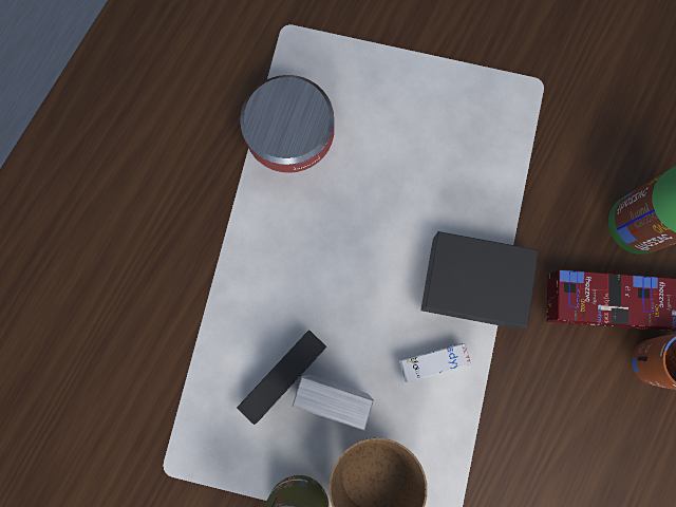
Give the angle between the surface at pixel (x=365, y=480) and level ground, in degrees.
0

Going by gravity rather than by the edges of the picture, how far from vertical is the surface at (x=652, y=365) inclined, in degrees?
1

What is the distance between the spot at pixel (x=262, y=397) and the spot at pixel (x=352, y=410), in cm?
11.4

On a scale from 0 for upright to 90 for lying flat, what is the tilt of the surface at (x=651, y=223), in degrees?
0

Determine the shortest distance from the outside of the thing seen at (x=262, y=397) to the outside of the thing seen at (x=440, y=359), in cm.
6.5

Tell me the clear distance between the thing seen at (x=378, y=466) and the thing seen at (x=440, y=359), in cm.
5.2

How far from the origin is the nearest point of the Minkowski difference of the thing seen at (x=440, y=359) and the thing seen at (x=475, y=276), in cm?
2.2

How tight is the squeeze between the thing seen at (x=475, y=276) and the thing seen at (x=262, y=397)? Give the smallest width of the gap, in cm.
9.0

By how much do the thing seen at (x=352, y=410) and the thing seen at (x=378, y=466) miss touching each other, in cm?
1.1

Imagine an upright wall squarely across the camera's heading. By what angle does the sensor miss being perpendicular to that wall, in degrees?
10

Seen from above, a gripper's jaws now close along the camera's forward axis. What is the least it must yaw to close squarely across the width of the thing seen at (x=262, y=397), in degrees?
47

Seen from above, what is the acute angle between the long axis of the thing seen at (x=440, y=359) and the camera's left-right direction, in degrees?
15

